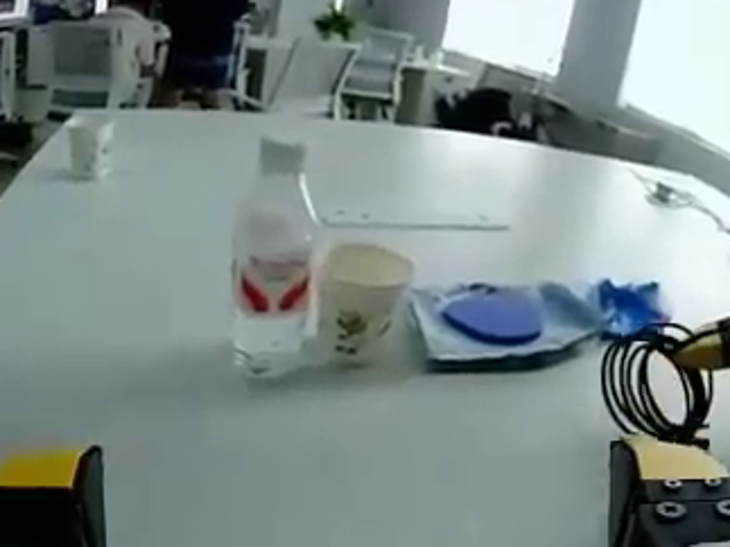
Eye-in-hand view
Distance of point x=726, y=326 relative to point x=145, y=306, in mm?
510 mm
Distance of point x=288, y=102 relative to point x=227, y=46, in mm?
589 mm
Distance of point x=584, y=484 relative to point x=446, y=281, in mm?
286 mm
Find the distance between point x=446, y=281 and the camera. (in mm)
538 mm
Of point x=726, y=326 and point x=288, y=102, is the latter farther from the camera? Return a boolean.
true
